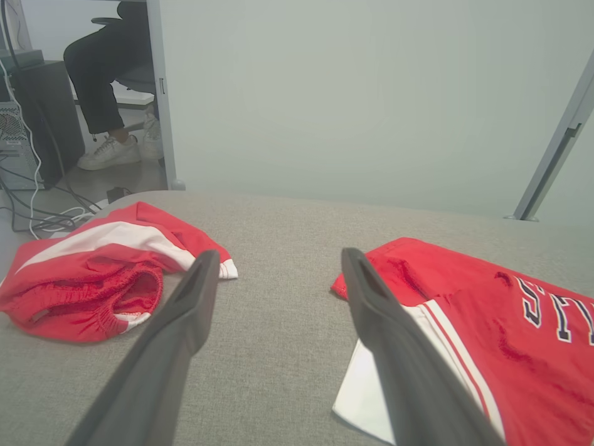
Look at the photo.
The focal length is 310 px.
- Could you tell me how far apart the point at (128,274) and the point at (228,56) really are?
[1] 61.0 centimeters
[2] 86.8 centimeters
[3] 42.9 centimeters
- [1] 61.0 centimeters
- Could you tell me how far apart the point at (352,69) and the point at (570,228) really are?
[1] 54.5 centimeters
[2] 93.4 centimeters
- [1] 54.5 centimeters
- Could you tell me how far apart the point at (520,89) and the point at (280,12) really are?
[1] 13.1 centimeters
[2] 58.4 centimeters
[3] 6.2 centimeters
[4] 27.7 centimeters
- [2] 58.4 centimeters
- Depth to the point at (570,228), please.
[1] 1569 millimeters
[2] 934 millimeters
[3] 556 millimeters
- [3] 556 millimeters
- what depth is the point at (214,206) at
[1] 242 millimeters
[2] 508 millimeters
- [2] 508 millimeters
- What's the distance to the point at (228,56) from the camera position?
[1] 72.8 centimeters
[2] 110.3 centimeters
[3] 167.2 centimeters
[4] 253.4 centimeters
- [1] 72.8 centimeters
